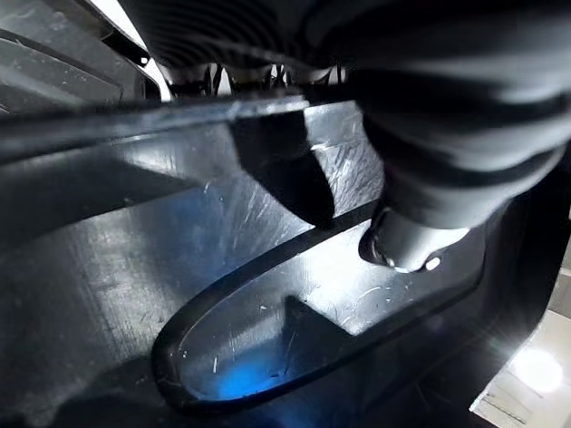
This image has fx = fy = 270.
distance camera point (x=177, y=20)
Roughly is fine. 0.06 meters.
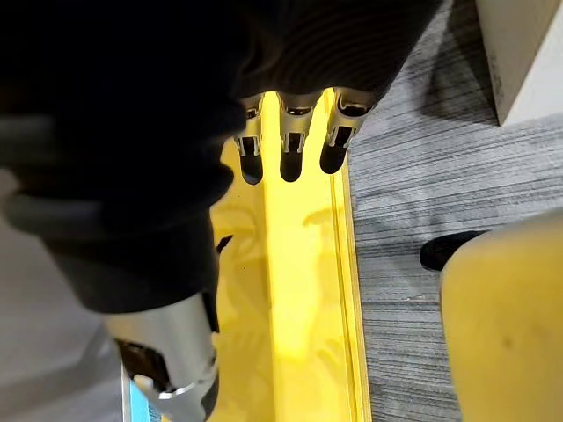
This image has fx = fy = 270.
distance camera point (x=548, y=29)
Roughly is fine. 0.25 meters.
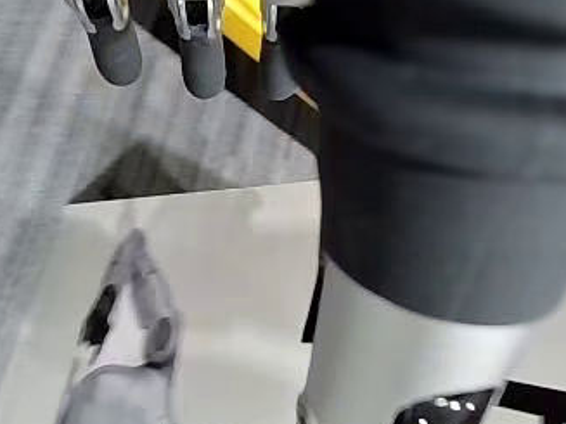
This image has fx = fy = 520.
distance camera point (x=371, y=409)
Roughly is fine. 0.09 meters.
